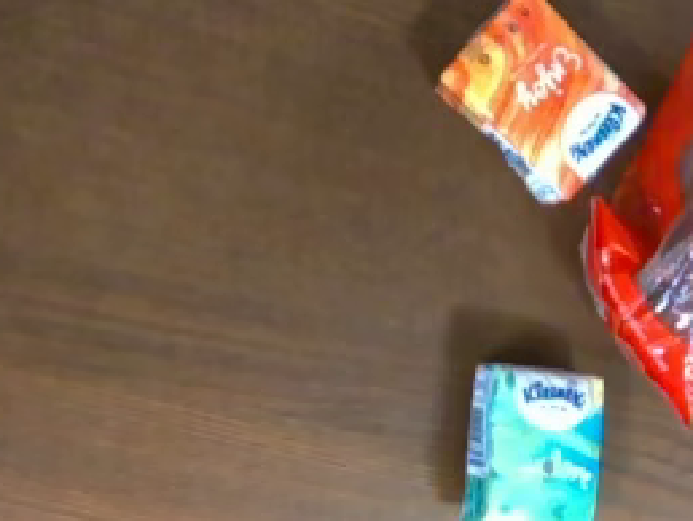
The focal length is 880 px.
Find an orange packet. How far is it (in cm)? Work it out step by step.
Location: (527, 84)
Edges: (478, 33), (600, 162)
Apparent span = √((600 − 478)² + (162 − 33)²) = 178 px
Actual span ≈ 7.2 cm
Depth = focal length × actual span / apparent span = 880 × 7.2 / 178 = 35.6 cm
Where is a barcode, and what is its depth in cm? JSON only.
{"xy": [487, 377], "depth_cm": 37.0}
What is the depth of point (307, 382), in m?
0.376
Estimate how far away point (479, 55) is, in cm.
34.6
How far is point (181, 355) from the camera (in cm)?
36.5
